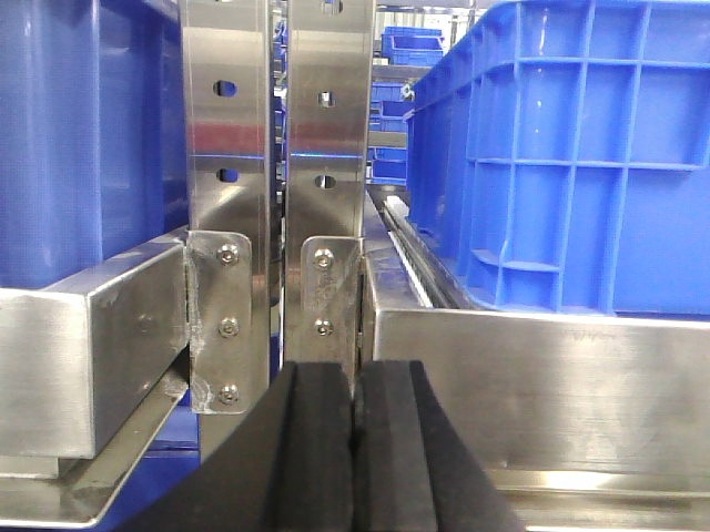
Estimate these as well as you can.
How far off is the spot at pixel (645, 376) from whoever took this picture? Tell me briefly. Somewhere near 9.0 inches.
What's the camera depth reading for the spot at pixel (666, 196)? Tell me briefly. 11.0 inches from the camera.
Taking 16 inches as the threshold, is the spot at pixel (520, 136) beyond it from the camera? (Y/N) N
